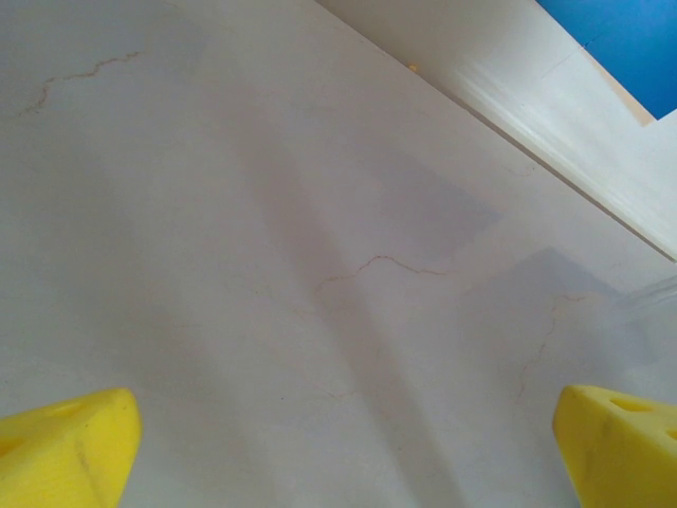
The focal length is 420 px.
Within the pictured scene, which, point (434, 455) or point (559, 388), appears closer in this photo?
point (434, 455)

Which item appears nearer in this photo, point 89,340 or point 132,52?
point 89,340

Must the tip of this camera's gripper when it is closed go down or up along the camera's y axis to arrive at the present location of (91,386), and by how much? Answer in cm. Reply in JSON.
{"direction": "down", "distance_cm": 2.0}

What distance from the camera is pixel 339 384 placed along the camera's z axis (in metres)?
0.235

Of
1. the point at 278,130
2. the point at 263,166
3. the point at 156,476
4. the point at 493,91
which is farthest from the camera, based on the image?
the point at 493,91

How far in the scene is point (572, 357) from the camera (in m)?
0.392

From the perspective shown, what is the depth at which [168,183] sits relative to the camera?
235 mm

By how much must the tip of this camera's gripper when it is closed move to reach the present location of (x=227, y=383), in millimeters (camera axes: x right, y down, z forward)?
(-55, 28, 107)

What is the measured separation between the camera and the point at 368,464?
222mm

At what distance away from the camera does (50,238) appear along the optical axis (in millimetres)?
186

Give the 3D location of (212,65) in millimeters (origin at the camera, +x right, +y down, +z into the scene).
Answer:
(-93, -138, 303)

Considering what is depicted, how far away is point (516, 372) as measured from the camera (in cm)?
33.3

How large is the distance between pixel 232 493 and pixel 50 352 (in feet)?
0.314

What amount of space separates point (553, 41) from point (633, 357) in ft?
1.230

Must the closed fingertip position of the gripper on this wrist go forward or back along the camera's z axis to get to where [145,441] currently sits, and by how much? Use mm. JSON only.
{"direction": "forward", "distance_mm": 77}

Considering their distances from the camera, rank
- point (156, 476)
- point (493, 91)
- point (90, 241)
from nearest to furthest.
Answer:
point (156, 476)
point (90, 241)
point (493, 91)

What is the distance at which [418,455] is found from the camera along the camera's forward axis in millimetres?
242

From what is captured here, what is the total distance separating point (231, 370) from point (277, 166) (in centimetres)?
14.7

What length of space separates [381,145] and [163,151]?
0.200m

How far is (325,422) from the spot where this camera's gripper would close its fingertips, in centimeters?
13.7

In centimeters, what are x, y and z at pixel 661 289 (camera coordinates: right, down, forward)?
(49.8, 5.5, 63.5)

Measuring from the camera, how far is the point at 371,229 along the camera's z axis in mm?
315

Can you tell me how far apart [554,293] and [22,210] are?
447 millimetres

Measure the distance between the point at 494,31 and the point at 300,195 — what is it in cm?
35.4

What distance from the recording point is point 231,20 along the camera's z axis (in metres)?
0.343

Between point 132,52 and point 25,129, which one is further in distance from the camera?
point 132,52

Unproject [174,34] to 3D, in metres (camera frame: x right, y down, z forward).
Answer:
(-0.118, -0.157, 0.295)
